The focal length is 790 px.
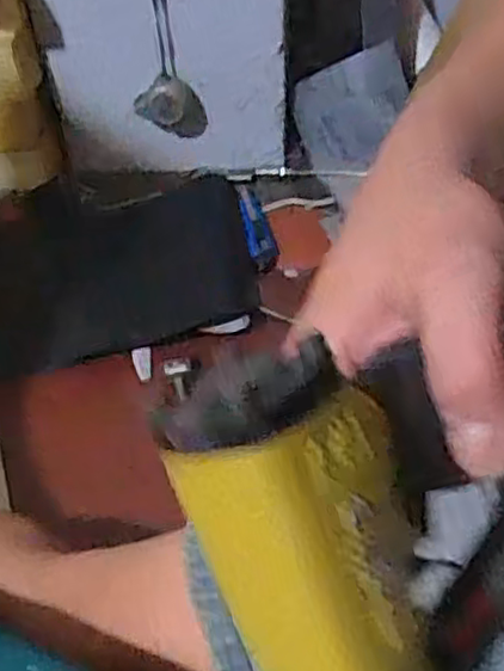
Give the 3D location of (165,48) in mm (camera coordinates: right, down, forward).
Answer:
(-110, -361, 983)

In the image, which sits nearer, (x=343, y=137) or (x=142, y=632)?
(x=142, y=632)

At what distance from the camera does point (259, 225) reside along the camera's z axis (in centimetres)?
102.9

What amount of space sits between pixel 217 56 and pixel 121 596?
2.433 ft

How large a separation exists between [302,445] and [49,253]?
36.63 inches

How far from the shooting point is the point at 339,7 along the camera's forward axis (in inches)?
42.23

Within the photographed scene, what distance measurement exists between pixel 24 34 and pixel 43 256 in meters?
0.28

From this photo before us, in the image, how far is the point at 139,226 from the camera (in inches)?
42.58

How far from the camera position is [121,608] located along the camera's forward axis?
484mm

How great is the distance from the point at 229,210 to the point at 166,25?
9.94 inches

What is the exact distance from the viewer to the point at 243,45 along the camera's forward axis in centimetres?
100.8

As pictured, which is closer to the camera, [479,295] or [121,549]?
[479,295]

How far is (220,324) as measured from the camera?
914 mm

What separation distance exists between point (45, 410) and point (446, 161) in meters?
0.82

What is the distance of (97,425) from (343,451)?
847mm

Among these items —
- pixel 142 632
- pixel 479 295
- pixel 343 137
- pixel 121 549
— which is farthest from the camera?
pixel 343 137

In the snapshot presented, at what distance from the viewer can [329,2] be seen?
105.3 centimetres

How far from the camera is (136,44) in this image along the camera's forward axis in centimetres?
100.6

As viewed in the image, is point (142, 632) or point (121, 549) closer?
point (142, 632)

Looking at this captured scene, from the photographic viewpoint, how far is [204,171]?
1.10 meters

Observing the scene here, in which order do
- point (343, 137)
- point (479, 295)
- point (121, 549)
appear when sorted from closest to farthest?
point (479, 295), point (121, 549), point (343, 137)

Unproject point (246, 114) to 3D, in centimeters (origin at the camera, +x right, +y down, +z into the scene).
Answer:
(-0.9, -30.1, 106.7)

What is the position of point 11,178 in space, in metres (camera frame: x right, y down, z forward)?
(-0.342, -0.222, 1.098)
